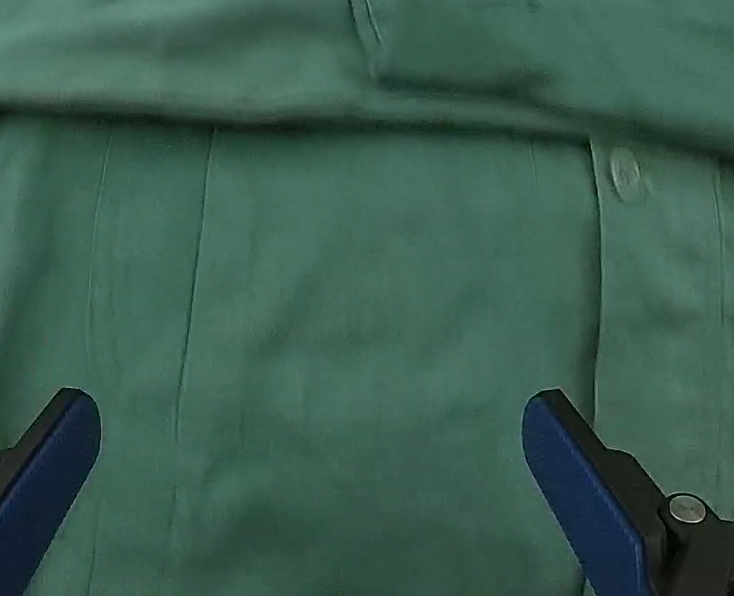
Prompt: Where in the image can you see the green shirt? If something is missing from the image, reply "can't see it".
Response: [348, 345]

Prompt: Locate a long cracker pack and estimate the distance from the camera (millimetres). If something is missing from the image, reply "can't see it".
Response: can't see it

